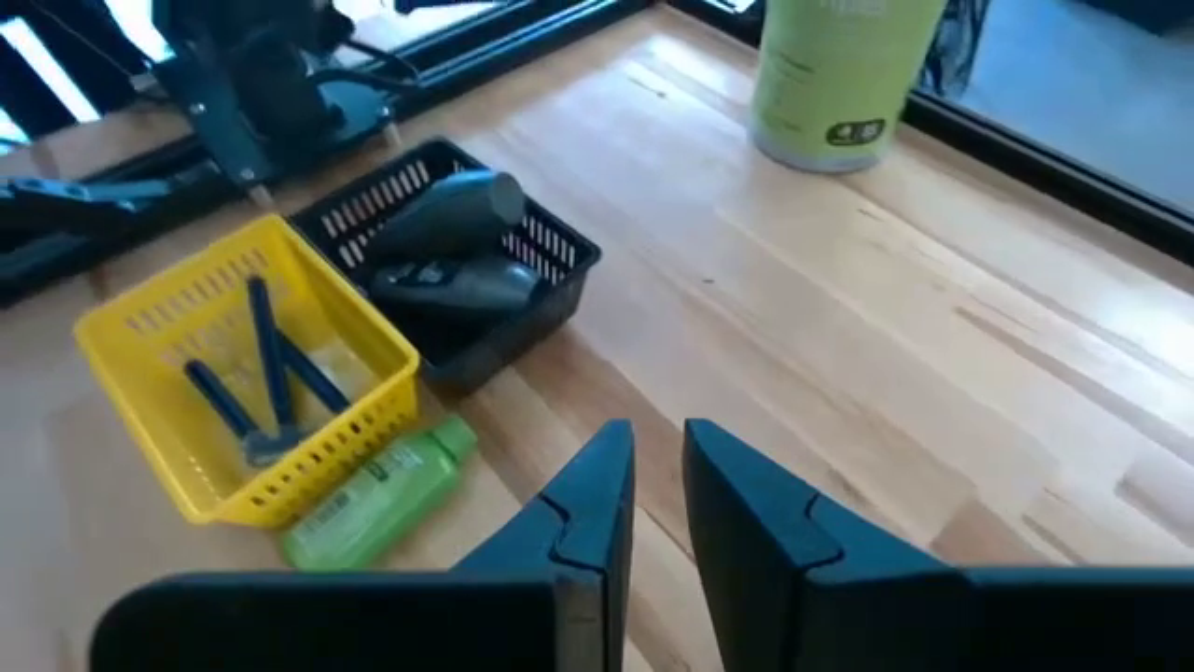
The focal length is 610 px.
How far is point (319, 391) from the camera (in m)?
0.321
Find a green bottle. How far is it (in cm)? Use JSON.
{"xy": [403, 482], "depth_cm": 28.3}
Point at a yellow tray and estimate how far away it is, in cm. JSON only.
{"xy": [176, 320], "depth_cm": 33.3}
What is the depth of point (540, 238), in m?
0.354
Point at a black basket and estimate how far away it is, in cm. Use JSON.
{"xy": [467, 353], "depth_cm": 28.8}
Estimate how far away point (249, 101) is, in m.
0.423
